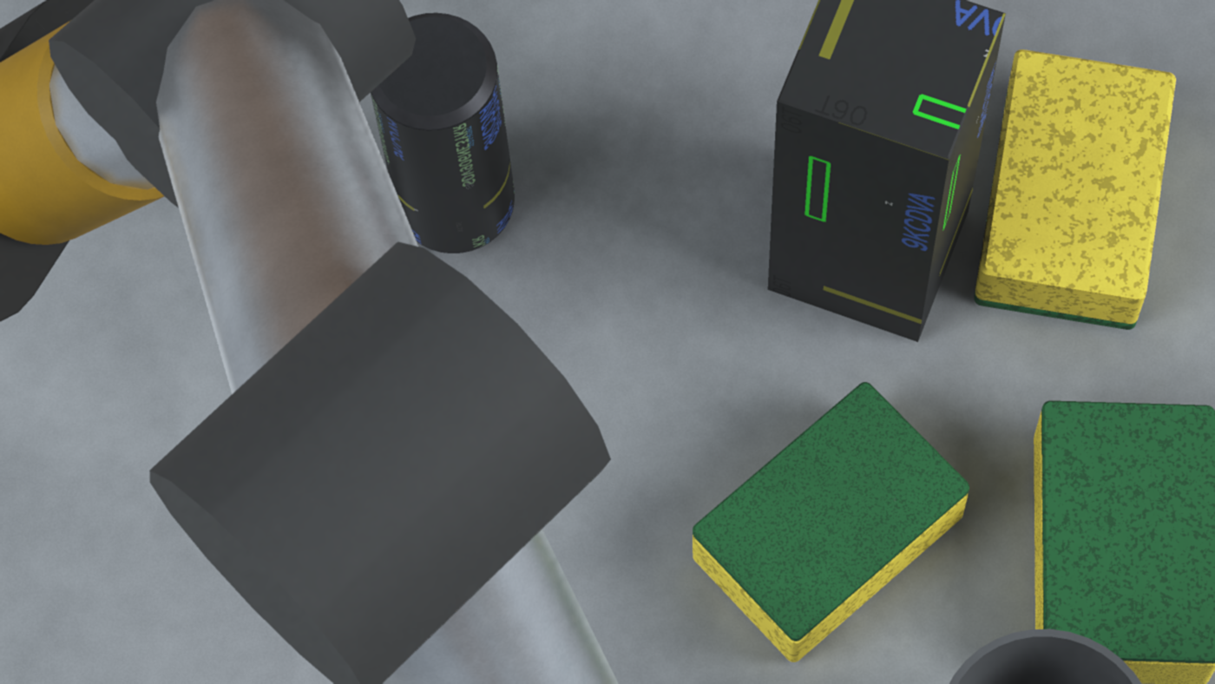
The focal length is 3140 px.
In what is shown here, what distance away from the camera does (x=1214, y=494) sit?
1295mm

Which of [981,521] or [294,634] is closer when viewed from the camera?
[294,634]

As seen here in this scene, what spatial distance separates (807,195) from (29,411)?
0.357 metres

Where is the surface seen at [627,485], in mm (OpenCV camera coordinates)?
(9, 62, 1345)

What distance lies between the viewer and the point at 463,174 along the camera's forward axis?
131.1 cm

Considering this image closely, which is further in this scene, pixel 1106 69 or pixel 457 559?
pixel 1106 69

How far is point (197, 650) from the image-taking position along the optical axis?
1323 mm

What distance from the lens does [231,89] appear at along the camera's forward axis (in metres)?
0.896

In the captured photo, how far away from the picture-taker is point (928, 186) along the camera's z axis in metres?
1.220

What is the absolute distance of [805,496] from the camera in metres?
1.301

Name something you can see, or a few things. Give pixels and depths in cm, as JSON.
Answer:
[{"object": "sponge", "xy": [1075, 189], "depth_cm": 135.0}]

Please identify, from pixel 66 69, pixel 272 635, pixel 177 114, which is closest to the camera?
pixel 177 114

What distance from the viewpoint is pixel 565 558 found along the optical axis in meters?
1.334

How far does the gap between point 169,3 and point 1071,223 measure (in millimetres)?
520

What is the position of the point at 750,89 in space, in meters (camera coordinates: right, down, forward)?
(0.064, -0.114, 1.414)

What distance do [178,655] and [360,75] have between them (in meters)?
0.424

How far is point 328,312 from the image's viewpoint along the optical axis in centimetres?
77.2
